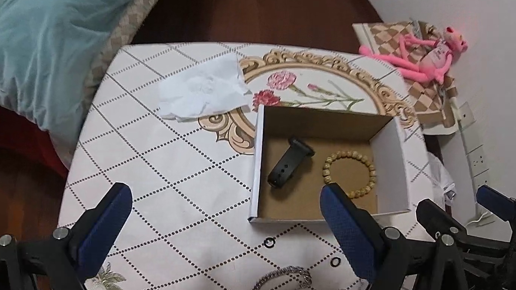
- I need the length of the white tissue.
- 13.3 centimeters
- Report the depth value at the cardboard box.
- 27.0 centimeters
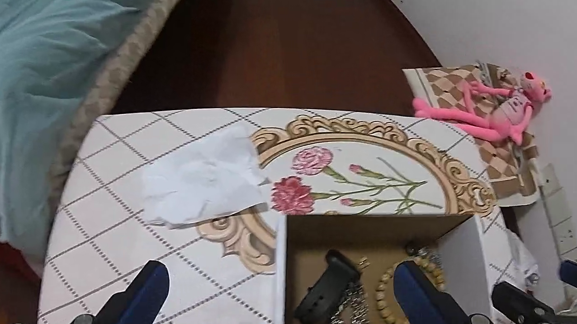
- Report the depth value at the white tissue.
- 28.0 centimeters
